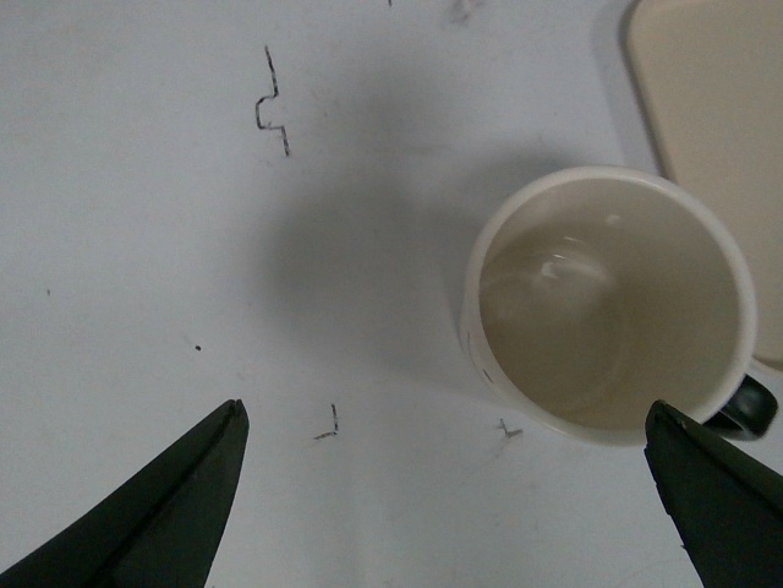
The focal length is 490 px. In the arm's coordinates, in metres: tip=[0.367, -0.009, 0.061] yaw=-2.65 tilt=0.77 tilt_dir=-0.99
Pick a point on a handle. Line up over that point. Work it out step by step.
Handle: at (746, 417)
Spot straight below the gripper: (426, 414)
Error right in the picture ≈ 0.115 m
Error up in the picture ≈ 0.000 m
Picture right, in the arm's axes = (cos(yaw), sin(yaw)) = (cos(-2.65), sin(-2.65)) = (-0.882, -0.472)
Picture up, in the arm's axes = (-sin(yaw), cos(yaw)) = (0.472, -0.882)
Move = error right × picture right + error up × picture up = 0.115 × (-0.882, -0.472) + 0.000 × (0.472, -0.882) = (-0.101, -0.054) m
Goal = tip + move = (0.367, -0.009) + (-0.101, -0.054) = (0.266, -0.063) m
Length of the move = √((-0.101)² + (-0.054)²) = 0.115 m
Lined up to begin with (within 0.02 m)? 0.115 ≥ 0.02, so no
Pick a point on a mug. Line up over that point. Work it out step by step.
Mug: at (609, 300)
Spot straight below the gripper: (426, 414)
Error right in the picture ≈ 0.093 m
Error up in the picture ≈ 0.058 m
Picture right, in the arm's axes = (cos(yaw), sin(yaw)) = (cos(-2.65), sin(-2.65)) = (-0.882, -0.472)
Picture up, in the arm's axes = (-sin(yaw), cos(yaw)) = (0.472, -0.882)
Move = error right × picture right + error up × picture up = 0.093 × (-0.882, -0.472) + 0.058 × (0.472, -0.882) = (-0.055, -0.095) m
Goal = tip + move = (0.367, -0.009) + (-0.055, -0.095) = (0.312, -0.104) m
Length of the move = √((-0.055)² + (-0.095)²) = 0.110 m
Lined up to begin with (within 0.02 m)? 0.110 ≥ 0.02, so no
